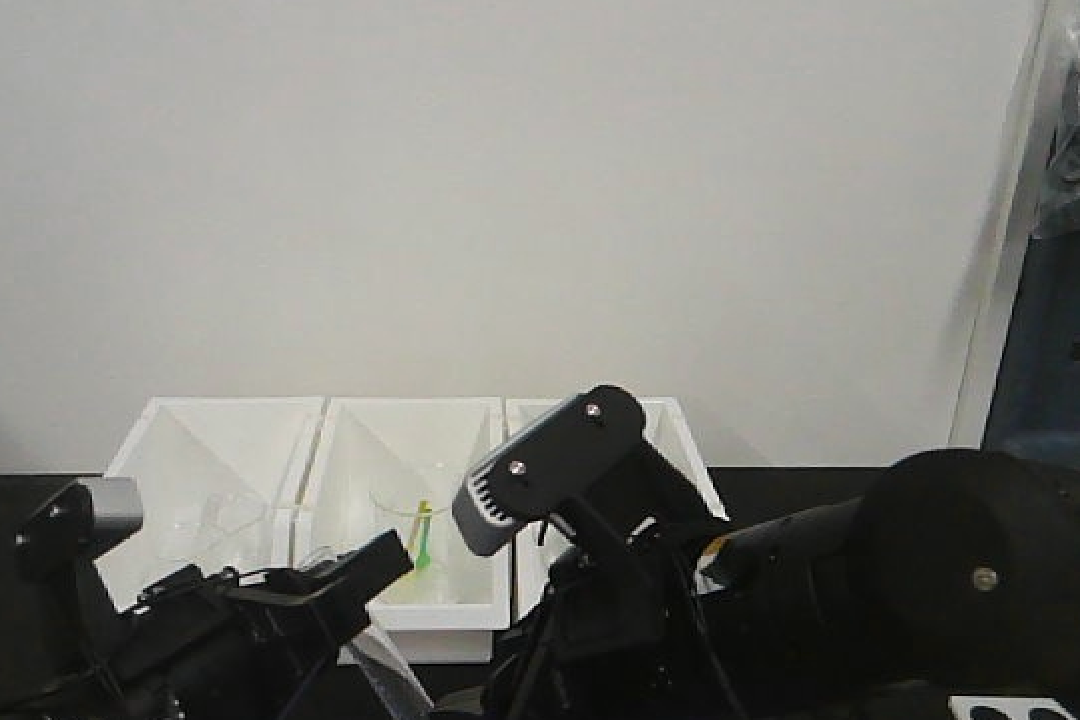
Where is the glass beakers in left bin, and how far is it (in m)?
(237, 510), 0.899 m
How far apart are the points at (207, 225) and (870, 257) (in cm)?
60.0
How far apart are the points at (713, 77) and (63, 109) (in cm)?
55.3
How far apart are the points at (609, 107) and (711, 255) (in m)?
0.165
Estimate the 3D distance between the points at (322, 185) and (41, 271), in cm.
27.5
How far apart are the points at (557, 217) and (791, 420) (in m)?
0.312
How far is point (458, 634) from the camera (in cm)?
71.4
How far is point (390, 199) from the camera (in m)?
0.871
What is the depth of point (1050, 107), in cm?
82.8
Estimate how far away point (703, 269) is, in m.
0.900
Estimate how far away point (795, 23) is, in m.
0.823
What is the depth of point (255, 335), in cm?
92.0
